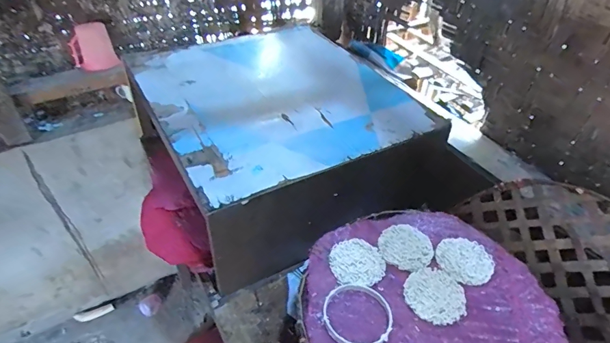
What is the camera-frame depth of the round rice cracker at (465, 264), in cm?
59.2
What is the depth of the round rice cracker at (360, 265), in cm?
58.6
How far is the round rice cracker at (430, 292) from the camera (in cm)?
54.6
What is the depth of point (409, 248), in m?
0.608
